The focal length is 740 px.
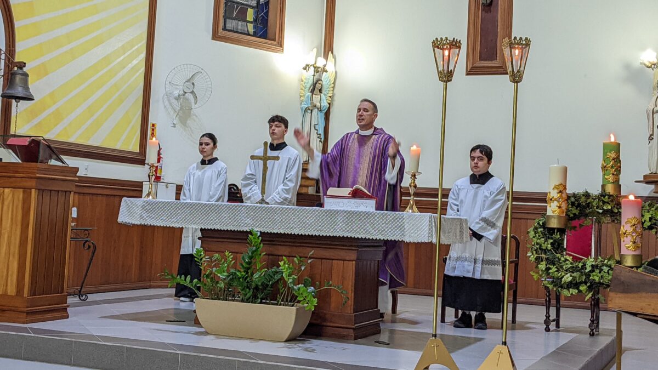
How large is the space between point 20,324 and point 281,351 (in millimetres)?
1933

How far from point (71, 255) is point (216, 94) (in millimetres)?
2670

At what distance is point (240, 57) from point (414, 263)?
351 cm

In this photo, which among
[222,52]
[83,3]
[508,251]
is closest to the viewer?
[508,251]

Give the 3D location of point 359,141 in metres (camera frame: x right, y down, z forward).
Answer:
(0.27, -0.39, 6.69)

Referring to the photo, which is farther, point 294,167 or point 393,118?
point 393,118

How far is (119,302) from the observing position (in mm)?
6992

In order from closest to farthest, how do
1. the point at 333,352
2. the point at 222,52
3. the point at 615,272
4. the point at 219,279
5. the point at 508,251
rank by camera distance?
the point at 615,272
the point at 508,251
the point at 333,352
the point at 219,279
the point at 222,52

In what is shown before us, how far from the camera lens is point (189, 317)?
6.12 meters

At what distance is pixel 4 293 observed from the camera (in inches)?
211

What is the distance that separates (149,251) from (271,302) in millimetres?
3723

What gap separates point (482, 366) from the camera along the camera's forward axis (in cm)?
398

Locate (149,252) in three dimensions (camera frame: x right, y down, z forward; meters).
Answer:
(-2.09, 0.79, 8.69)

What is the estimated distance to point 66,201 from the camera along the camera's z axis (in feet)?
18.6

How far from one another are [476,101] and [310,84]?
7.29 feet

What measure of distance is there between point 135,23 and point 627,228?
662cm

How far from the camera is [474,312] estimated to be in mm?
7367

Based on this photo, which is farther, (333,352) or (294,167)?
(294,167)

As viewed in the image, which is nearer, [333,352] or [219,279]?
[333,352]

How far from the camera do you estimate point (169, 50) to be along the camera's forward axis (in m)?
8.75

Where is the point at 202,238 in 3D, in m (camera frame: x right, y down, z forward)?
(-1.00, 0.42, 5.86)

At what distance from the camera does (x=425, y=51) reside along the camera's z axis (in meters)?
10.0

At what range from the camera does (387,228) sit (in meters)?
4.99
